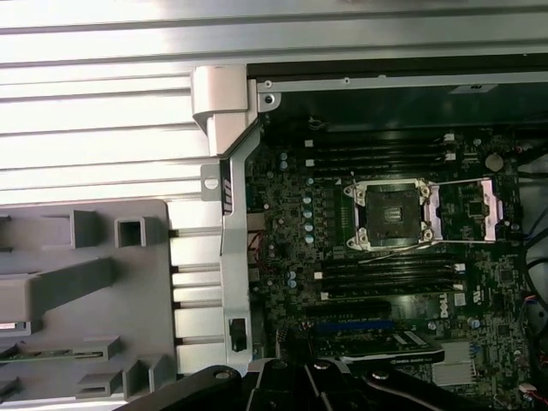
Question: The socket at <390, 214> nearer to the lens than point <72, 296>?
Answer: no

Question: How far from the socket at <390, 214> is point <72, 296>?
Answer: 316 millimetres

Question: Quick one: depth of point <491, 130>?
Answer: 368 millimetres

Question: Tell me how far into the scene point <161, 309> sits, measured from the camera.
Answer: 370 millimetres

Question: What is the depth value of point <410, 208>?
Answer: 360 millimetres

Question: Taking depth into account, what's the distance between point <161, 309> and point <462, 278>?
Answer: 328 millimetres

